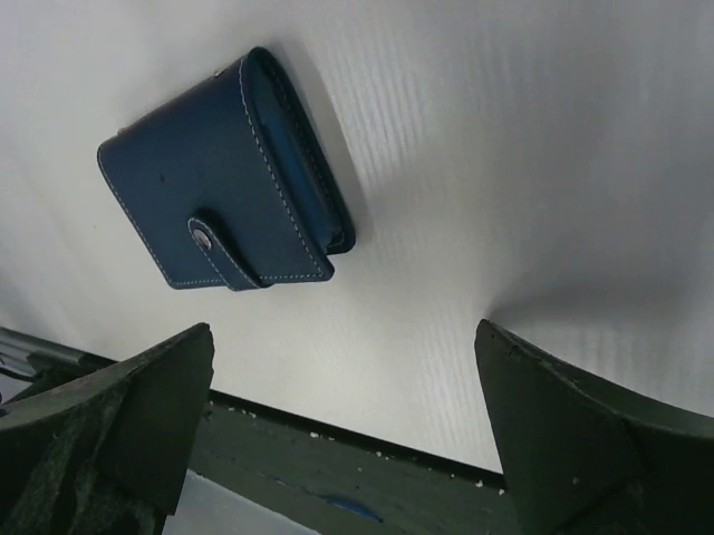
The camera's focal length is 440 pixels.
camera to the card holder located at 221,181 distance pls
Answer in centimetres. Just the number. 15.4
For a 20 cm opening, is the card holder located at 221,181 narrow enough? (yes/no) Yes.
